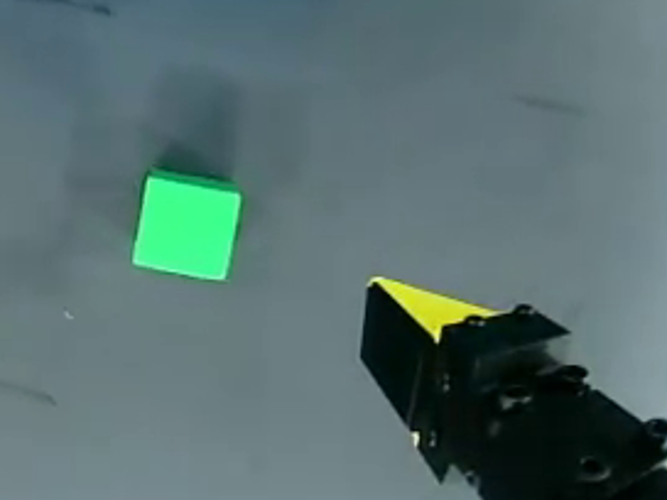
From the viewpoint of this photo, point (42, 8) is 15 cm away.
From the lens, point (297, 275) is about 20 cm away.
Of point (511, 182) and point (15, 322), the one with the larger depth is point (511, 182).
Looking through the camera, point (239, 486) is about 22 cm away.
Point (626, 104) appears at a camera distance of 23 cm.
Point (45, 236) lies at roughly 17 cm from the camera.
